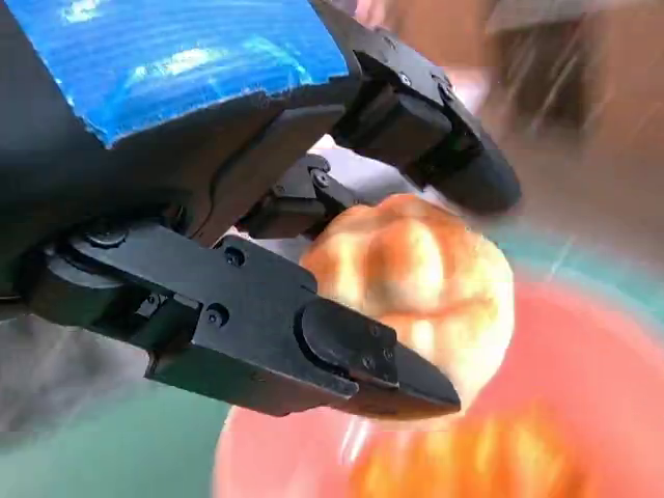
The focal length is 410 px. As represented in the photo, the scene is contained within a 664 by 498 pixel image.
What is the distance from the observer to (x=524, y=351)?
0.787 ft

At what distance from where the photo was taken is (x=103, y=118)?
52mm

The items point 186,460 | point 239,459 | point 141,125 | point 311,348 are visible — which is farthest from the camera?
point 186,460

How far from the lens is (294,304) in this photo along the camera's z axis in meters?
0.08

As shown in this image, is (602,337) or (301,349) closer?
(301,349)

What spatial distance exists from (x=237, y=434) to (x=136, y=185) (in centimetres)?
16.3

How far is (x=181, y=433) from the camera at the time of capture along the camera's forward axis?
1.093 ft

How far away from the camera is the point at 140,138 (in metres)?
0.05

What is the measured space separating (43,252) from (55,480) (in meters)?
0.36

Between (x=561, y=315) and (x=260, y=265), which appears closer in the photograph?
(x=260, y=265)

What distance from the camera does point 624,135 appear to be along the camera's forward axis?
2.11 m

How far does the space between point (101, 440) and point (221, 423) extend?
0.11 metres

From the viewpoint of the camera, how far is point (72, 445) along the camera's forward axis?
13.72 inches

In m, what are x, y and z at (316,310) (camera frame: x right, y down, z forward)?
(-0.003, 0.012, 0.079)

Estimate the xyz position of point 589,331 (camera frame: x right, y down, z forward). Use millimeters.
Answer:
(135, 42, 210)

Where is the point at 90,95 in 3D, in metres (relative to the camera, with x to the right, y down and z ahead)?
(-0.031, -0.020, 0.051)

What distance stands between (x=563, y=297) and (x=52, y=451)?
416 mm

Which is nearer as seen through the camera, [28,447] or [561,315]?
[561,315]

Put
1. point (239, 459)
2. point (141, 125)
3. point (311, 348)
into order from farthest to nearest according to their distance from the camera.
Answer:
point (239, 459) → point (311, 348) → point (141, 125)

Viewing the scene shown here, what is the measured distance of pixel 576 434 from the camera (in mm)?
207

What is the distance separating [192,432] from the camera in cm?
33.1

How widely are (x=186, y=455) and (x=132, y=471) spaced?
0.04 metres
